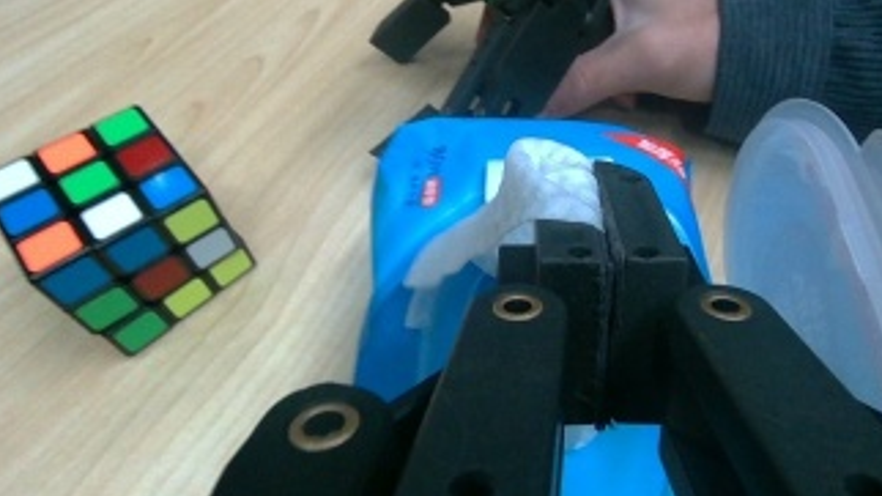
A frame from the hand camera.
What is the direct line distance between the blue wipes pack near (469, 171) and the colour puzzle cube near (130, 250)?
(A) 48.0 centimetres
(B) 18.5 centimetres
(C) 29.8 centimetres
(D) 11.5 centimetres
D
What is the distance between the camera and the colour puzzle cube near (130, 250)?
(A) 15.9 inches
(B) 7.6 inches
B
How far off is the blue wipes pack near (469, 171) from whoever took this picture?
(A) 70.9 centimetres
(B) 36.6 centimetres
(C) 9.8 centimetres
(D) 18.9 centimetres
D
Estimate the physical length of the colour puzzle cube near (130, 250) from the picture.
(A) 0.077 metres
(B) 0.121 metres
A
